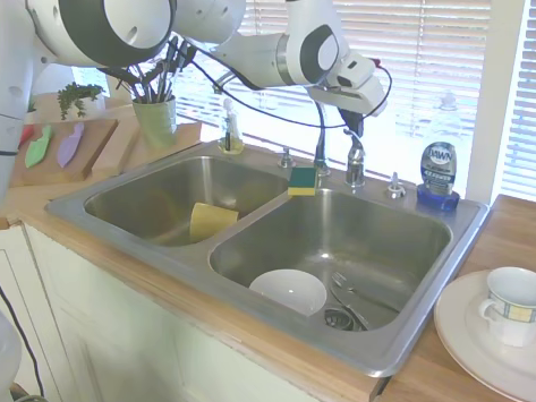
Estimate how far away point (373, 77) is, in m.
0.832
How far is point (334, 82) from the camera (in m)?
0.836
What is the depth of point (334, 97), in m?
0.914
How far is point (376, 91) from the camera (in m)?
0.833
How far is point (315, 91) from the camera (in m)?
0.950
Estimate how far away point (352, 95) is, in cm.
86.4
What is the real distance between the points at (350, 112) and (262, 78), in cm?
22.9
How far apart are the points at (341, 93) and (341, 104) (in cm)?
3.2
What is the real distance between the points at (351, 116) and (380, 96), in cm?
10.4
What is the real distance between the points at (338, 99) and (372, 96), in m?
0.098
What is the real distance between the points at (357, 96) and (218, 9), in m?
0.384
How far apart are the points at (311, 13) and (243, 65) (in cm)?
14.4
